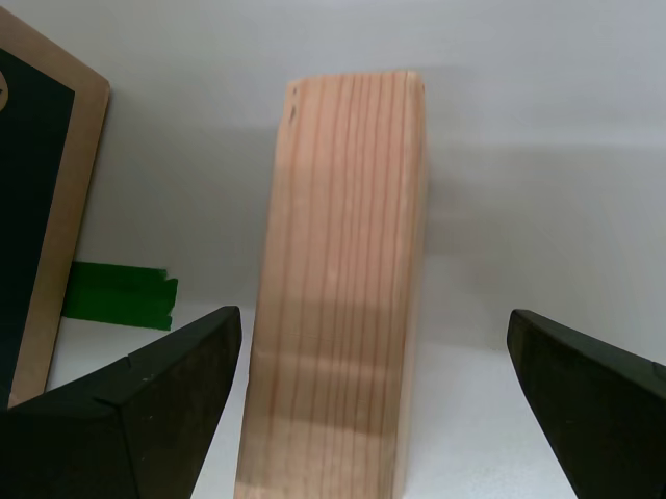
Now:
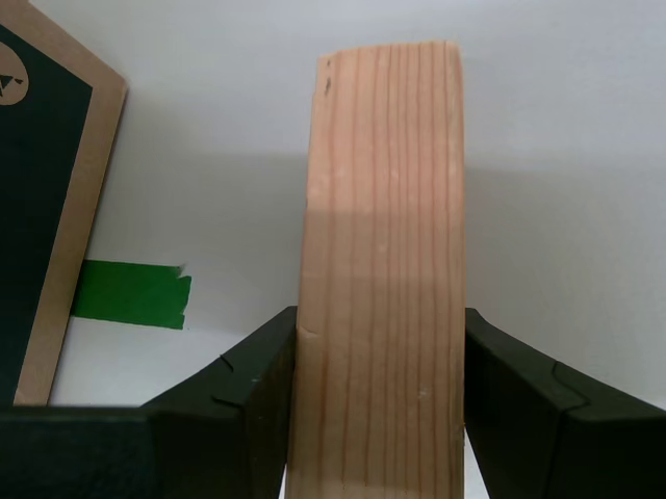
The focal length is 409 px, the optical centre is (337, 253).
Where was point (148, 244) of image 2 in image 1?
[134, 248]
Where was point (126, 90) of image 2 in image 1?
[109, 92]
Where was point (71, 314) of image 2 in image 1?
[62, 315]
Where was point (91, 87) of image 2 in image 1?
[73, 91]
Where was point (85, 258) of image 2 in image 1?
[74, 260]
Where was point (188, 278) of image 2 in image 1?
[175, 280]
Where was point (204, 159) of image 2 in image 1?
[187, 163]
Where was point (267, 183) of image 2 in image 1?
[250, 188]
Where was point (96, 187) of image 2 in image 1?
[82, 191]
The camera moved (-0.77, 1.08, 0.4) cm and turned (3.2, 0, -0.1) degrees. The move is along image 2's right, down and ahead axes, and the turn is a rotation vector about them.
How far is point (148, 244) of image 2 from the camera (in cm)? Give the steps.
Same point in image 1: (134, 248)
Lens distortion: small
Without the rotation = (134, 248) rotated by (-3.2, 0, 0.1) degrees = (134, 270)
Parallax in y = 270 - 244 = 26 px
Pixels from centre = 270 - 253 = 17 px
Depth = (focal length * move down - pixels from centre * move ahead) / parallax = (409 * 1.08 - 17 * 0.4) / 26 = (441.72 - 6.8) / 26 = 434.92 / 26 = 16.7 cm
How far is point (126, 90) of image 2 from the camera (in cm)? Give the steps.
Same point in image 1: (109, 92)
Lens distortion: small
Without the rotation = (109, 92) rotated by (-3.2, 0, 0.1) degrees = (114, 117)
Parallax in y = 117 - 90 = 27 px
Pixels from centre = 117 - 253 = -136 px
Depth = (focal length * move down - pixels from centre * move ahead) / parallax = (409 * 1.08 - (-136) * 0.4) / 27 = (441.72 - (-54.4)) / 27 = 496.12 / 27 = 18.4 cm
